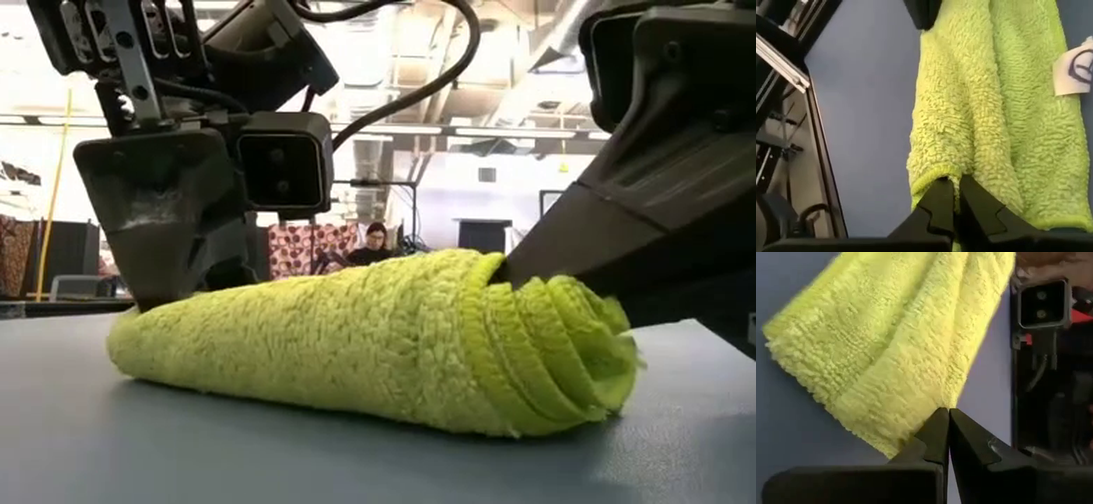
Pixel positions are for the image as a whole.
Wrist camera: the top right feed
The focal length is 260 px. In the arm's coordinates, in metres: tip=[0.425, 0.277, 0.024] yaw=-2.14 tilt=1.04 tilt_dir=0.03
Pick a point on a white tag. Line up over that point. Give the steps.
White tag: pixel (1074, 67)
Spot straight below the gripper: (949, 186)
Error right in the picture ≈ 0.053 m
Error up in the picture ≈ 0.059 m
Picture right, in the arm's axes = (cos(yaw), sin(yaw)) = (cos(-2.14), sin(-2.14)) = (-0.539, -0.842)
Picture up, in the arm's axes = (-sin(yaw), cos(yaw)) = (0.842, -0.539)
Move = error right × picture right + error up × picture up = 0.053 × (-0.539, -0.842) + 0.059 × (0.842, -0.539) = (0.021, -0.076) m
Goal = tip + move = (0.425, 0.277) + (0.021, -0.076) = (0.446, 0.201) m
Length of the move = √(0.021² + (-0.076)²) = 0.079 m
Lined up to begin with (within 0.02 m)? 0.079 ≥ 0.02, so no
